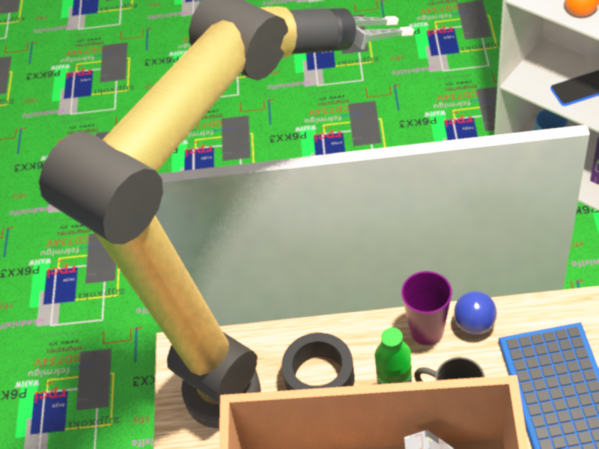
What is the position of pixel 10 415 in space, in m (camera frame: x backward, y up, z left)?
(-2.525, -0.449, 0.677)

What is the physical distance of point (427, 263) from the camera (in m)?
2.010

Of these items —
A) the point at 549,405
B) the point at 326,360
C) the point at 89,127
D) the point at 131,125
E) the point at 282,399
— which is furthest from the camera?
the point at 89,127

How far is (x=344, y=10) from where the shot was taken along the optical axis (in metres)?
1.510

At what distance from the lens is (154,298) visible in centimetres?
132.6

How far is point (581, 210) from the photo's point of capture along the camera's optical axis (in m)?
2.712

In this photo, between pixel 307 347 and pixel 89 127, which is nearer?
pixel 307 347

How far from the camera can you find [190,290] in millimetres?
1368

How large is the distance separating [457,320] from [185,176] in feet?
1.651

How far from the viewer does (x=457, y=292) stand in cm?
209.5

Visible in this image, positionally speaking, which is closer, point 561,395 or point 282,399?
point 282,399

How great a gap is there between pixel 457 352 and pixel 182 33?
1.872m

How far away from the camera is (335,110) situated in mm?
3004

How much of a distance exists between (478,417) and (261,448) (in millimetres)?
317

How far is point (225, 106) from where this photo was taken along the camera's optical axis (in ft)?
10.023

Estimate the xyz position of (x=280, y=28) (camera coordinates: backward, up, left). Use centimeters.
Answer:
(-141.9, 25.9, 2.5)

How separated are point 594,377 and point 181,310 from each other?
0.639 meters

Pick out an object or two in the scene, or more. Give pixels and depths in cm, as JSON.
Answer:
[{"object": "bottle", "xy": [392, 358], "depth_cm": 151.2}]
